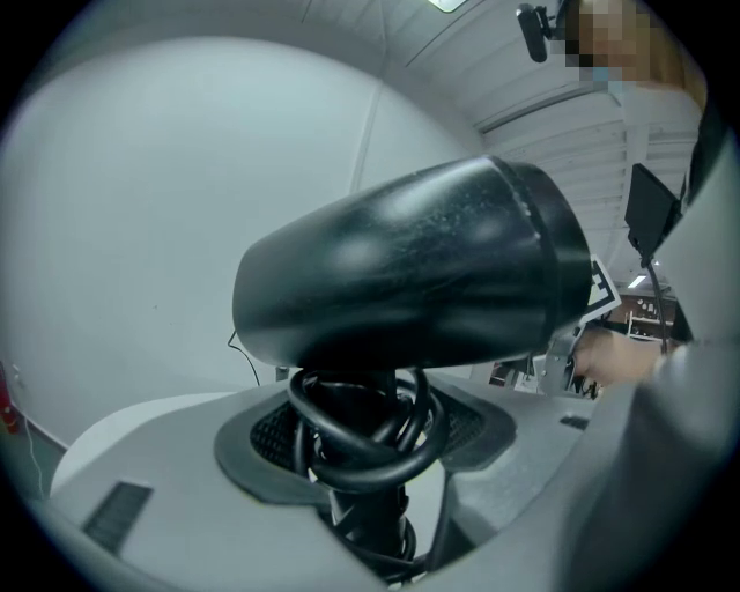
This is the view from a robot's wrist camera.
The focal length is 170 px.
Input: The surface at (x=256, y=161) from the surface at (x=293, y=157), distance, in inches? Number only.
Output: 4.4
Input: Depth of the surface at (x=367, y=302) from the viewer, in inches? Number only.
Output: 2.5
Input: Along the viewing direction, how far away is the surface at (x=243, y=375), in inches? Number only.
Output: 16.4
Input: Looking from the camera, how much further away is the surface at (x=293, y=157) than the surface at (x=221, y=191), in inches? Number only.
Output: 3.2
Input: If you stretched a string from the surface at (x=259, y=273) straight to the surface at (x=243, y=375), how long would it be, in inches? Number only.
Output: 20.3
Input: What is the distance between the camera and the surface at (x=436, y=338), in inches? Number only.
Output: 2.5
Input: The surface at (x=259, y=273) — depth, in inches? Number only.
Output: 3.4
